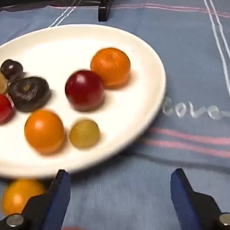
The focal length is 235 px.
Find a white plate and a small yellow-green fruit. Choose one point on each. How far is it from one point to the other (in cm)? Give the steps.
White plate: pixel (64, 38), depth ≈ 33.3 cm
Small yellow-green fruit: pixel (84, 134), depth ≈ 20.5 cm
Offset across the image ≈ 14.2 cm
Depth offset = 33.3 − 20.5 = 12.8 cm
Straight-line distance = √(offset across the image² + depth offset²) = √(14.2² + 12.8²) = 19.1 cm
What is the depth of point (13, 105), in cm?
25.8
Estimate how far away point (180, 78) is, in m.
0.28
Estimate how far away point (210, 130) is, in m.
0.22
